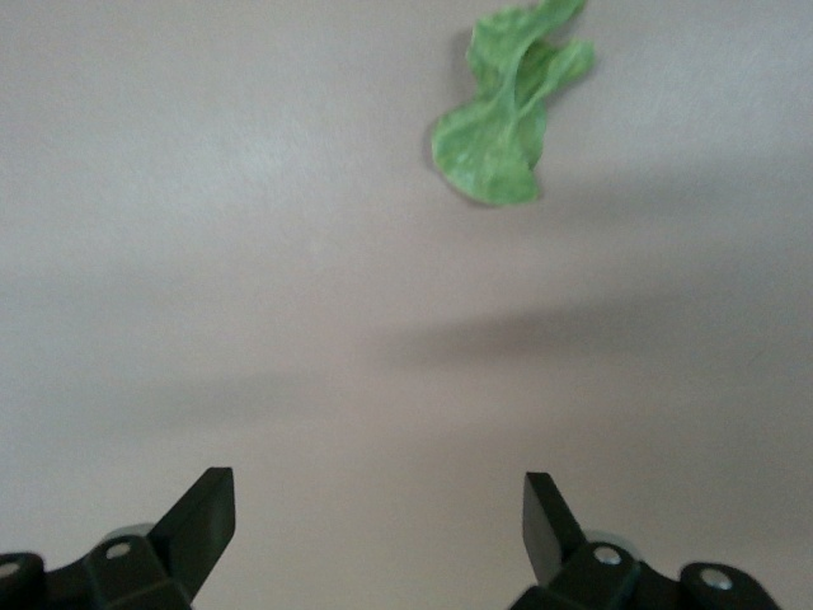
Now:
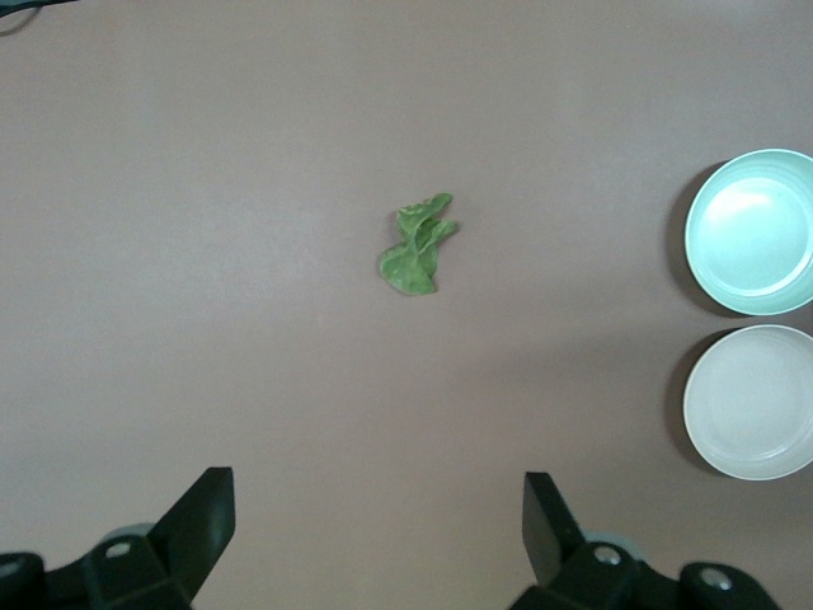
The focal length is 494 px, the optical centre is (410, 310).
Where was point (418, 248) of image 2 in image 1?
[518, 104]
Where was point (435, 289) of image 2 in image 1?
[538, 193]
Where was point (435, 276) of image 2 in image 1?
[538, 167]
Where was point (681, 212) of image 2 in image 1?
out of view
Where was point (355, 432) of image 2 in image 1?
[379, 446]
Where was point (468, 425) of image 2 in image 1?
[578, 440]
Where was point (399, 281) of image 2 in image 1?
[469, 177]
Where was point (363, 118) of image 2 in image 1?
out of view
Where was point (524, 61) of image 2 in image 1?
out of view
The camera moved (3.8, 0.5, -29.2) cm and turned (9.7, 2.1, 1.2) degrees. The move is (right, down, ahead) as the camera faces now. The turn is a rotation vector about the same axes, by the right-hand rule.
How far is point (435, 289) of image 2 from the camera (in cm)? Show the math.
Same point in image 1: (538, 193)
Lens distortion: small
With the camera's turn undone = (538, 193) rotated by (-9.7, -2.1, -1.2) degrees = (514, 277)
Disparity in x = 514 − 435 = 79 px
Pixels from centre = 514 − 410 = 104 px
Depth = (focal length × move right − pixels from centre × move ahead) / disparity = (494 × 3.8 − 104 × (-29.2)) / 79 = (1877.2 − (-3036.8)) / 79 = 4914 / 79 = 62.2 cm
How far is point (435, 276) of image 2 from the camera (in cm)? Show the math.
Same point in image 1: (538, 167)
Lens distortion: small
With the camera's turn undone = (538, 167) rotated by (-9.7, -2.1, -1.2) degrees = (513, 253)
Disparity in x = 513 − 435 = 78 px
Pixels from centre = 513 − 410 = 103 px
Depth = (focal length × move right − pixels from centre × move ahead) / disparity = (494 × 3.8 − 103 × (-29.2)) / 78 = (1877.2 − (-3007.6)) / 78 = 4884.8 / 78 = 62.6 cm
